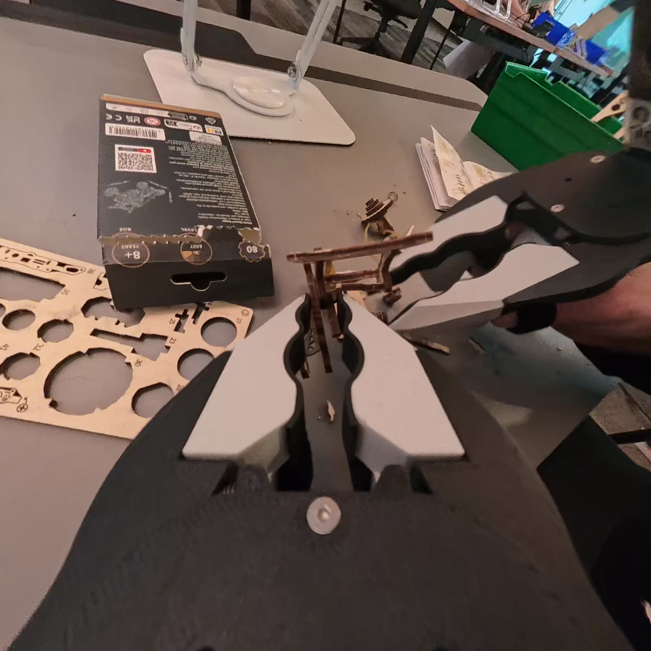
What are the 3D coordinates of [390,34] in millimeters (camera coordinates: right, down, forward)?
(889, -4006, 3759)

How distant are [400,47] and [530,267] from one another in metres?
4.968

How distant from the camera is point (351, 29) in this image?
332.8cm

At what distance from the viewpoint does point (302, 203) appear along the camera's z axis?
268mm

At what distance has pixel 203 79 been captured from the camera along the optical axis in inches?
12.34

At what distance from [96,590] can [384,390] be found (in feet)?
0.221

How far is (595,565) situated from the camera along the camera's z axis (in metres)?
0.171

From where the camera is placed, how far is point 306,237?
24.5cm

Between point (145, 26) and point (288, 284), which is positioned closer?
point (288, 284)

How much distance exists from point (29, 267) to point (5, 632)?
0.535ft

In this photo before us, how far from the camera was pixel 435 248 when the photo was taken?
175mm

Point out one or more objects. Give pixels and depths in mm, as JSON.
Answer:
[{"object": "table", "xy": [53, 105], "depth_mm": 230}]

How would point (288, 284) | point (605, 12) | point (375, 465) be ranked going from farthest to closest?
point (605, 12), point (288, 284), point (375, 465)

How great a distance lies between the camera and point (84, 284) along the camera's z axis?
0.528 ft

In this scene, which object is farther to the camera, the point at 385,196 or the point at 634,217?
the point at 385,196

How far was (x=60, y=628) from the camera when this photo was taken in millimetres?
40

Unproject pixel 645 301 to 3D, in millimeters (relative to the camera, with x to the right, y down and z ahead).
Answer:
(184, -14, 157)

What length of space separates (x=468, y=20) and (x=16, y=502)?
2.881 metres
